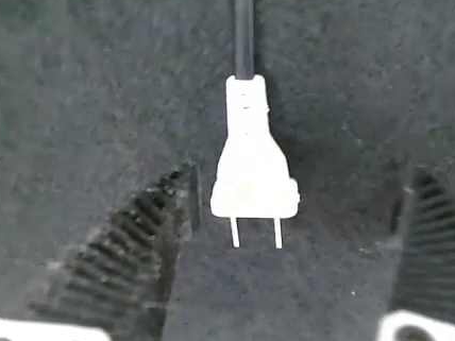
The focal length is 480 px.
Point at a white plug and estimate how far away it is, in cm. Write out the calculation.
Pixel: (254, 186)
Edges: (254, 217), (258, 76)
Span in pixels = sqrt((258 - 254)^2 + (217 - 76)^2) = 141 px
True span ≈ 3.7 cm
Depth = focal length * true span / span in pixels = 480 * 3.7 / 141 = 12.6 cm
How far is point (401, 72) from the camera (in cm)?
11.9
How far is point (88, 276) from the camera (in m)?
0.090
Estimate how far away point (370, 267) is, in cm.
15.6
